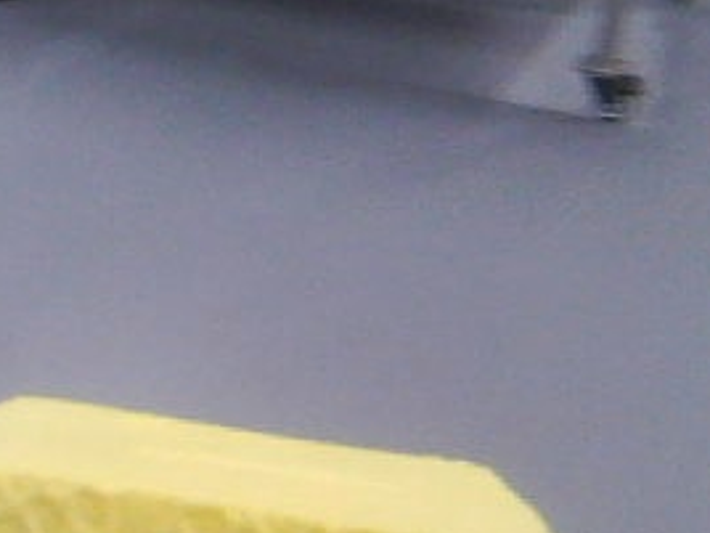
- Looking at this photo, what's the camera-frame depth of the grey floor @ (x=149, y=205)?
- 215.6 cm
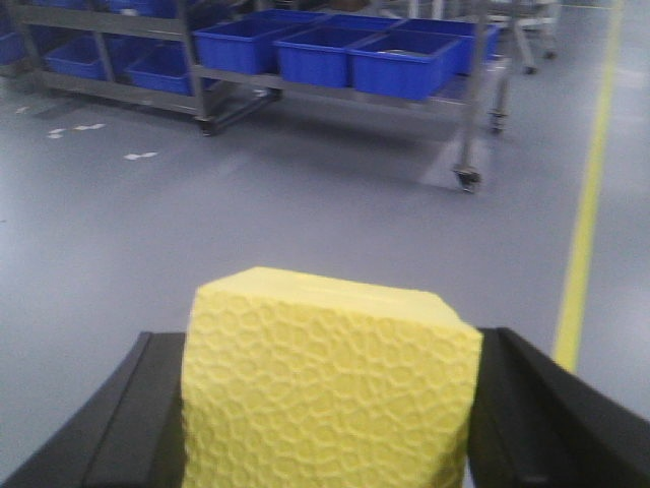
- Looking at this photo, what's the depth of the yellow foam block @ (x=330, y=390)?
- 9.4 cm
